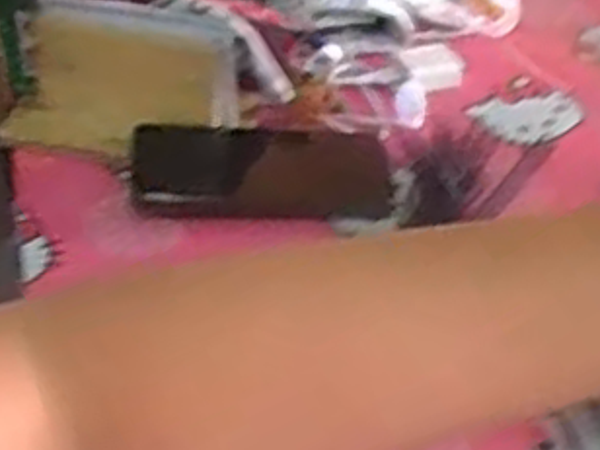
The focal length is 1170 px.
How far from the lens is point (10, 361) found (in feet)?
0.98

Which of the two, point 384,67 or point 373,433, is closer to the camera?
point 373,433

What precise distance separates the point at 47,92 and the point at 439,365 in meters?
0.52

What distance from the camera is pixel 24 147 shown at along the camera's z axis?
2.514ft

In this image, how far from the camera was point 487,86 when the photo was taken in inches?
34.24

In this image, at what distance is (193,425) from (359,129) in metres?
0.51

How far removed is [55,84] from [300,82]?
0.16 meters

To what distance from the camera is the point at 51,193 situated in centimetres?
78.3

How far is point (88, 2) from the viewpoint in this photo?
29.96 inches

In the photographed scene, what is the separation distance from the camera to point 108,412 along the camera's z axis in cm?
30.0

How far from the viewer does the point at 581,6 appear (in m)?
1.01

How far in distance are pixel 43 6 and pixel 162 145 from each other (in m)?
0.12

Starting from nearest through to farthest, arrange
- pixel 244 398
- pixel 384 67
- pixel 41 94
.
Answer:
1. pixel 244 398
2. pixel 41 94
3. pixel 384 67

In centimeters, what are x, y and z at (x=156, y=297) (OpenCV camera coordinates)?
(-3.8, 1.9, 31.3)

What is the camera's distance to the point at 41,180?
2.558 feet

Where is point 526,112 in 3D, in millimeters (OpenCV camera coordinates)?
(158, -78, 834)

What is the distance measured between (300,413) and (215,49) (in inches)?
17.56

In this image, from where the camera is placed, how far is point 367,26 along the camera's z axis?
2.903ft

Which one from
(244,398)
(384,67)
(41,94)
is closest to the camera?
(244,398)

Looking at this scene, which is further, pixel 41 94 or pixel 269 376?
pixel 41 94

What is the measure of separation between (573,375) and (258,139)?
0.47 m

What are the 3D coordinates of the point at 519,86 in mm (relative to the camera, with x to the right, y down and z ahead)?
(160, -100, 876)
